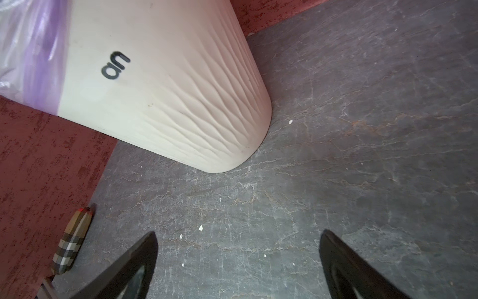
Do you know how wide the plaid pouch located at (x=77, y=227) is? Answer in millimeters. 56 mm
Find the depth of the plaid pouch located at (x=77, y=227). Answer in millimeters. 476 mm
